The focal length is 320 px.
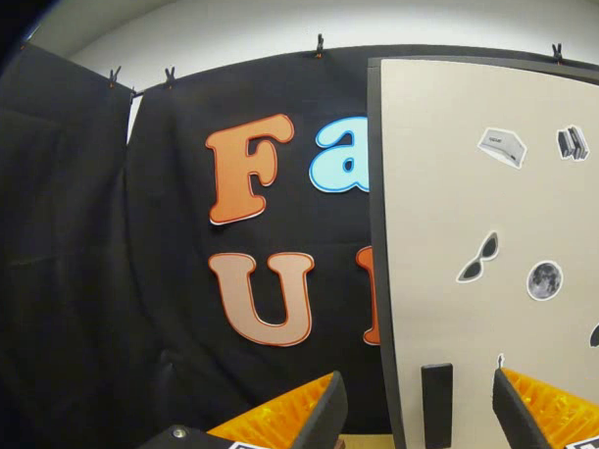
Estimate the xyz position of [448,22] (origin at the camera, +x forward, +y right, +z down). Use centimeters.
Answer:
(99.1, 50.5, -100.0)

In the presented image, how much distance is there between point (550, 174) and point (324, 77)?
0.75 metres

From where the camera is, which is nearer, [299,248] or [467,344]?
[467,344]

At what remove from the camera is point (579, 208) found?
230 millimetres

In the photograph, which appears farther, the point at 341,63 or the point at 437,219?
the point at 341,63

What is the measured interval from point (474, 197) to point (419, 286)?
0.11m

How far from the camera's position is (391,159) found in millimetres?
289

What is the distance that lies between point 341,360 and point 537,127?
29.95 inches

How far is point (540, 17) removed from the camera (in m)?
0.88

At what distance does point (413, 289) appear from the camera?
28.6cm

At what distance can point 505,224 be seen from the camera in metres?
0.26

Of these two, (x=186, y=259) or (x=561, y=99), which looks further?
(x=186, y=259)

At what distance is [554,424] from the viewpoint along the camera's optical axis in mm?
61

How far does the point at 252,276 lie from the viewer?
0.84 m

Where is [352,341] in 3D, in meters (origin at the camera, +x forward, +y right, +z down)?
(0.766, 0.119, 0.342)

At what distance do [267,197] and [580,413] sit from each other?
80.3 centimetres

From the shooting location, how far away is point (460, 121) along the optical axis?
0.27 m

